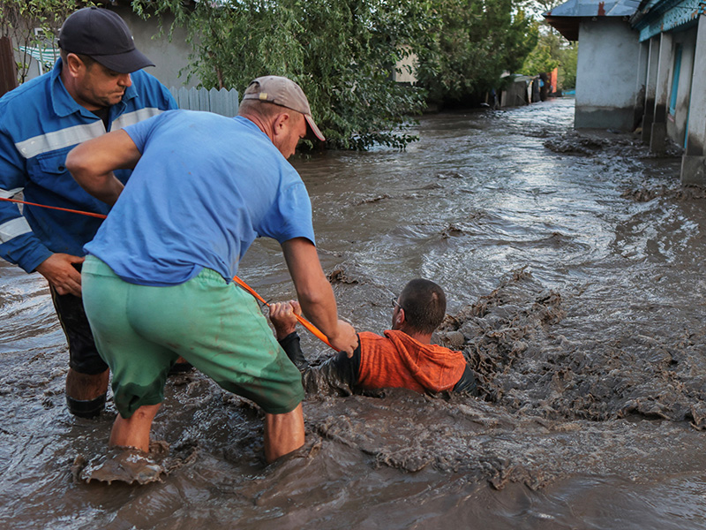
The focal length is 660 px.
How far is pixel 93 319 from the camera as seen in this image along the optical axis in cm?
229

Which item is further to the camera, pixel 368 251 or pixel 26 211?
pixel 368 251

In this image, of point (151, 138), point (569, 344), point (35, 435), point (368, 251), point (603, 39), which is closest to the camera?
point (151, 138)

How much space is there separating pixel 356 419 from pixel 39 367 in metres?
2.02

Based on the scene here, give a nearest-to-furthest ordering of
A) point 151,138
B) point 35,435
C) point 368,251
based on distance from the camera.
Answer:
point 151,138 → point 35,435 → point 368,251

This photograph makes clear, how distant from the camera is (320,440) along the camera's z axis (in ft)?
9.26

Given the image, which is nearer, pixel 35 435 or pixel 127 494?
pixel 127 494

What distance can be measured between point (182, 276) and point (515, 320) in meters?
3.00

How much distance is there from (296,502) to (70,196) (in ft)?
5.52

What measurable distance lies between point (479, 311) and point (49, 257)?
3036 mm

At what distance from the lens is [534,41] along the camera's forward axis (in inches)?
1135

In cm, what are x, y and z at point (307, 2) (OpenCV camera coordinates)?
(-79, -454, 1149)

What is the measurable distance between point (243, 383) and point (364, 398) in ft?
3.63

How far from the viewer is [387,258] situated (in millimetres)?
6284

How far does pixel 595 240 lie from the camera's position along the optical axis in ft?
22.3

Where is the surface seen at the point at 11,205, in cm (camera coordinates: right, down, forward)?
(-148, -26, 286)

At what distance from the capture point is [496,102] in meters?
30.0

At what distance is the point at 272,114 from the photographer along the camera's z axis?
8.16 feet

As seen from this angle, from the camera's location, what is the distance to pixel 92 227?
312 cm

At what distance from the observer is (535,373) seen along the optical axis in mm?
3886

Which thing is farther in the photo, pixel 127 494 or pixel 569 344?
pixel 569 344

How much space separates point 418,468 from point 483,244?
430 cm

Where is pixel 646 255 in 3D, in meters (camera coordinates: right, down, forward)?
(2.73, -0.09, 6.19)
